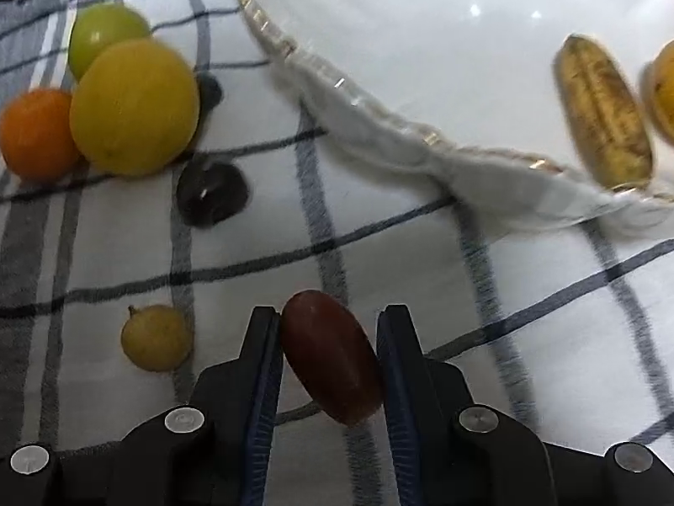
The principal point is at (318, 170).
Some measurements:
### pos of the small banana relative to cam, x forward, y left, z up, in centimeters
(18.0, -10.8, 2.9)

